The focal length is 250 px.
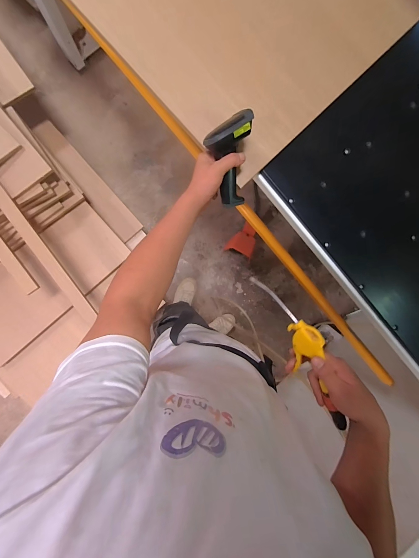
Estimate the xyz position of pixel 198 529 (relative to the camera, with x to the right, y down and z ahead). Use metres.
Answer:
(-0.007, 0.168, 0.169)

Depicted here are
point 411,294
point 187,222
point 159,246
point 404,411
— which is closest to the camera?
point 159,246

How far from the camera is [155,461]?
0.194 meters

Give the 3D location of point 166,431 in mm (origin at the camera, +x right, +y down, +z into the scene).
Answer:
(-38, 134, 221)

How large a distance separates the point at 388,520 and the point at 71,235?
1.225 metres

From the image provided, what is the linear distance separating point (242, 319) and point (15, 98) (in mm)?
1346

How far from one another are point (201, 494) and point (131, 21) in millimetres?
716

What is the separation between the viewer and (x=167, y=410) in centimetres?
24.8

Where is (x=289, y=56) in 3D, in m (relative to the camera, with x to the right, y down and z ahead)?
(0.163, -0.452, 0.513)

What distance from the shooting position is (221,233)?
1.389 m

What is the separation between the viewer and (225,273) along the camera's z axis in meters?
1.425

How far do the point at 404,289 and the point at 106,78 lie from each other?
1513 mm

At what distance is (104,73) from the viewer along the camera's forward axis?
120.7 centimetres

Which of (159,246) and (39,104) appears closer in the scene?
(159,246)

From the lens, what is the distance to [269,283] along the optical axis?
4.776ft

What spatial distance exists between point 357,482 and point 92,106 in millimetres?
1660

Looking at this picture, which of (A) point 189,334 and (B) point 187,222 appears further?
(A) point 189,334

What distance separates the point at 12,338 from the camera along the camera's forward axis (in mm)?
1082

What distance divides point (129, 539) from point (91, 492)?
1.38 inches

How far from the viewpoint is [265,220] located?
51.53 inches

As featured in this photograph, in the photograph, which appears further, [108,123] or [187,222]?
[108,123]

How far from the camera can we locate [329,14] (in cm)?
50.4

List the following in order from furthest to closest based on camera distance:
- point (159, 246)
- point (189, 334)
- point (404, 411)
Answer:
point (404, 411) > point (189, 334) > point (159, 246)
